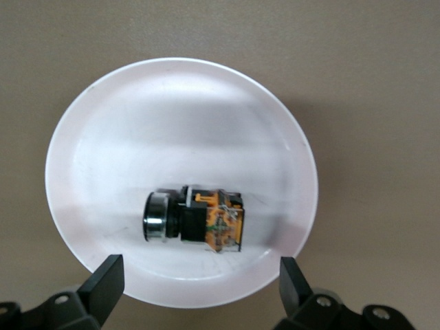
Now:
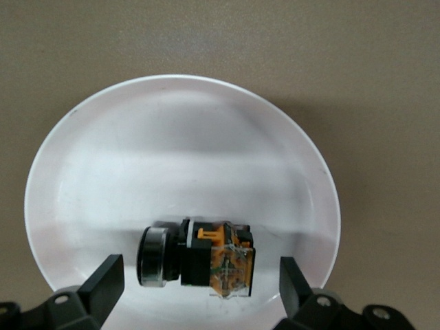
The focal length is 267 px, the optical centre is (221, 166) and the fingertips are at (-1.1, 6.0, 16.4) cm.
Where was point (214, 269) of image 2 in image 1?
[209, 227]
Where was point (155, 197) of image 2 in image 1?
[158, 167]
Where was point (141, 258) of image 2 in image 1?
[146, 216]
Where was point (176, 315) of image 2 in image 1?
[175, 273]
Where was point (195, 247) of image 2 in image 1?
[193, 206]
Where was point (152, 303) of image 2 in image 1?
[155, 262]
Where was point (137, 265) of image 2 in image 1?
[143, 222]
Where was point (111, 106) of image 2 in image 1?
[122, 85]
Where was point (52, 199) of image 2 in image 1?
[68, 167]
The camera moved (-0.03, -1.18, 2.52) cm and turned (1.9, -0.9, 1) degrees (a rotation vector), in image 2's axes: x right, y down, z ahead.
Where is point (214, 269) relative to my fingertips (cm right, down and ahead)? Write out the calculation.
Same point in image 1: (209, 227)
Lens distortion: small
With the camera's turn undone = (209, 227) rotated by (-1.9, 0.9, -1) degrees = (214, 237)
Shift in y = 237 - 269 = -32 px
Pixels from centre = 237 - 166 = 71 px
Depth = (focal length * move down - pixels from centre * move ahead) / shift = (267 * (-1.18) - 71 * 2.52) / (-32) = (-315.06 - 178.92) / (-32) = -493.98 / (-32) = 15.4 cm
Right of the camera = (x - centre x) * depth / focal length = (214 - 221) * 15.4 / 267 = -0.4 cm
Down from the camera = (y - centre y) * depth / focal length = (269 - 166) * 15.4 / 267 = 5.9 cm
Offset = (right, down, depth) - fingertips = (-0.4, 5.9, 15.4) - (-1.1, 6.0, 16.4) = (0.7, -0.1, -1.0) cm
Between the fingers? yes
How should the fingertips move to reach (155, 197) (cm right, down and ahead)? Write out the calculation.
Same point in image 1: (158, 167)
Lens distortion: small
With the camera's turn undone = (158, 167) rotated by (-1.9, 0.9, -1) degrees = (162, 177)
Shift in y = 177 - 197 = -20 px
Pixels from centre = 177 - 166 = 11 px
Depth = (focal length * move down - pixels from centre * move ahead) / shift = (267 * (-1.18) - 11 * 2.52) / (-20) = (-315.06 - 27.72) / (-20) = -342.78 / (-20) = 17.1 cm
Right of the camera = (x - centre x) * depth / focal length = (155 - 221) * 17.1 / 267 = -4.2 cm
Down from the camera = (y - centre y) * depth / focal length = (197 - 166) * 17.1 / 267 = 2.0 cm
Offset = (right, down, depth) - fingertips = (-4.2, 2.0, 17.1) - (-1.1, 6.0, 16.4) = (-3.1, -4.0, 0.7) cm
Between the fingers? no
